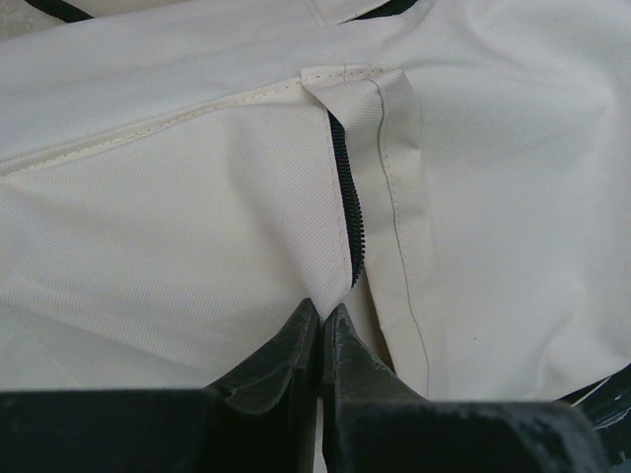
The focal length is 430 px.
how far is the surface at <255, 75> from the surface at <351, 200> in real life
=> about 69 mm
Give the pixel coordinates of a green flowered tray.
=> The camera can't see the green flowered tray from here.
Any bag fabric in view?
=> yes
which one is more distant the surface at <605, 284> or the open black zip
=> the surface at <605, 284>
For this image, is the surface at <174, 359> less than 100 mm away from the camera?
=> no
